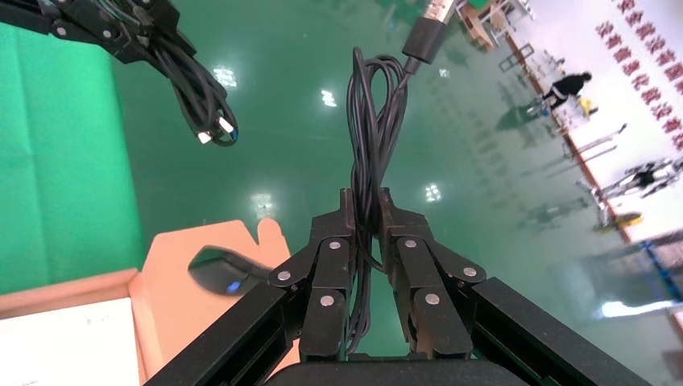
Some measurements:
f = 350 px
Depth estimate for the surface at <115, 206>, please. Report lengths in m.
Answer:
The surface at <115, 206> sits about 0.522 metres away.
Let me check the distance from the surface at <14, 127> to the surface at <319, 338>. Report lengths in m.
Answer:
Approximately 0.616 metres.
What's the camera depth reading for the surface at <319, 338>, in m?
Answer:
I'd say 0.076 metres.
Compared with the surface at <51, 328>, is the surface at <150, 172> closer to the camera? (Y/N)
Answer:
N.
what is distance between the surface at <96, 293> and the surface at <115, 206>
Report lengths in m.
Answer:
Straight line: 0.136 metres.
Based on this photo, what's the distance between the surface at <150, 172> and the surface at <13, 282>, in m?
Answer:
My estimate is 0.230 metres.
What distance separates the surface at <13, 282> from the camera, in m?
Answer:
0.411 metres, roughly.
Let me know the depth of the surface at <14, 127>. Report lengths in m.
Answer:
About 0.480 metres.
